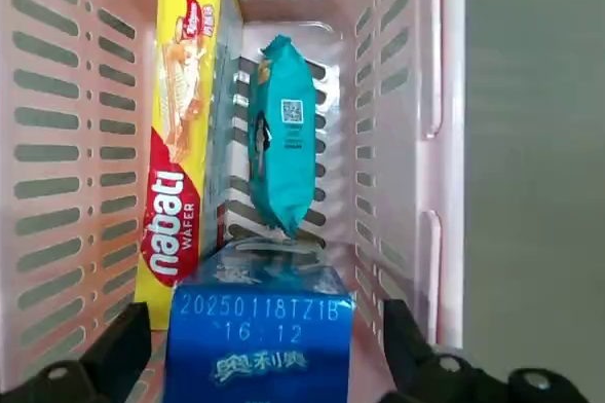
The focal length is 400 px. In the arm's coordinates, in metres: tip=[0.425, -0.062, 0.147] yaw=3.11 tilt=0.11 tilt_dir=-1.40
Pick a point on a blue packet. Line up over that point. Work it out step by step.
Blue packet: pixel (260, 332)
Going straight down, the gripper lands at: (270, 303)
Offset right in the picture ≈ -0.001 m
Offset up in the picture ≈ 0.001 m
Picture right, in the arm's axes = (cos(yaw), sin(yaw)) = (cos(3.11), sin(3.11)) = (-1.000, 0.032)
Picture up, in the arm's axes = (-sin(yaw), cos(yaw)) = (-0.032, -1.000)
Move = offset right · picture right + offset up · picture up = -0.001 · (-1.000, 0.032) + 0.001 · (-0.032, -1.000) = (0.001, -0.001) m
New position = tip + move = (0.425, -0.062) + (0.001, -0.001) = (0.426, -0.063) m
Distance to move = √(0.001² + (-0.001)²) = 0.001 m
Already lined up (within 0.02 m)? 0.001 < 0.02, so yes
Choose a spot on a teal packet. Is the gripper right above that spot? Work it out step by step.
Teal packet: pixel (282, 90)
Going straight down, the gripper lands at: (270, 303)
Offset right in the picture ≈ 0.001 m
Offset up in the picture ≈ 0.099 m
Picture right, in the arm's axes = (cos(yaw), sin(yaw)) = (cos(3.11), sin(3.11)) = (-1.000, 0.032)
Picture up, in the arm's axes = (-sin(yaw), cos(yaw)) = (-0.032, -1.000)
Move = offset right · picture right + offset up · picture up = 0.001 · (-1.000, 0.032) + 0.099 · (-0.032, -1.000) = (-0.004, -0.099) m
New position = tip + move = (0.425, -0.062) + (-0.004, -0.099) = (0.421, -0.161) m
Distance to move = √((-0.004)² + (-0.099)²) = 0.099 m
Lined up (within 0.02 m)? 0.099 ≥ 0.02, so no
